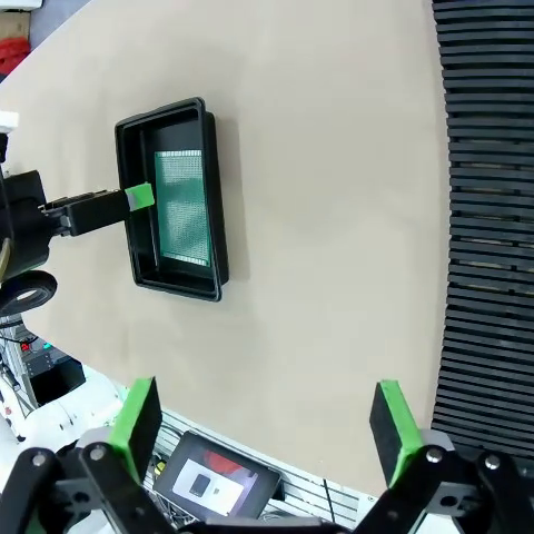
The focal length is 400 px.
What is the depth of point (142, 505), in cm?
7.5
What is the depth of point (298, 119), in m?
0.305
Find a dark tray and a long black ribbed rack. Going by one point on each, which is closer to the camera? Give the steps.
Dark tray: at (167, 144), depth ≈ 40.2 cm
Long black ribbed rack: at (528, 375), depth ≈ 22.1 cm
Depths: 22.1 < 40.2
Answer: long black ribbed rack
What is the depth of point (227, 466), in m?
0.693
